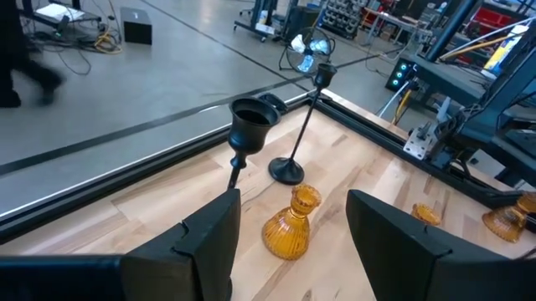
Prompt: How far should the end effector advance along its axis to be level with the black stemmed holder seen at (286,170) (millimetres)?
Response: 351 mm in the pointing direction.

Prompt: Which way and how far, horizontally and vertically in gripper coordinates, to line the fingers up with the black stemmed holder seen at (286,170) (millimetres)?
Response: You'd move 17 mm to the right and 140 mm down.

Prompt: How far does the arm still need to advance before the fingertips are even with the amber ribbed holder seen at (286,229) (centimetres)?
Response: Approx. 20.6 cm.

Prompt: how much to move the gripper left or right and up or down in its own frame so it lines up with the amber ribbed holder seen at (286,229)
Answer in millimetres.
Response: The sideways and vertical offset from the gripper's axis to the amber ribbed holder seen at (286,229) is 10 mm to the right and 162 mm down.

